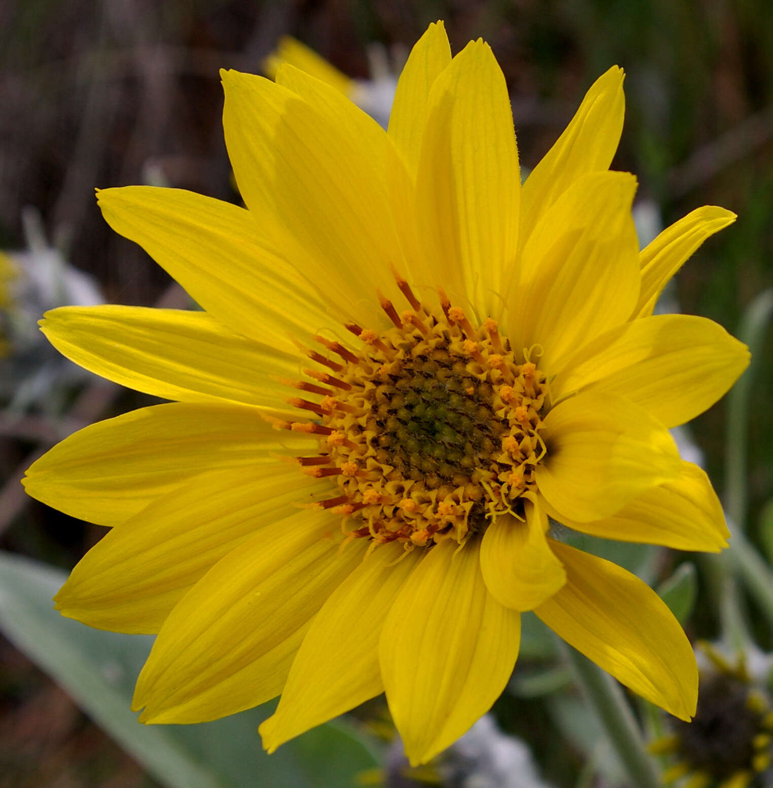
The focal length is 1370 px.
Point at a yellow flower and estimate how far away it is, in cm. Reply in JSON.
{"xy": [390, 409], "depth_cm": 13.5}
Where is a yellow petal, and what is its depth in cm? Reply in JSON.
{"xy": [150, 457], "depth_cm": 12.9}
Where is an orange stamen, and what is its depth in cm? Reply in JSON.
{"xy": [328, 379], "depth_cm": 13.6}
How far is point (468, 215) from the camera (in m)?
0.126
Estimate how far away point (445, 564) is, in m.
0.124
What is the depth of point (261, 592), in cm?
12.4
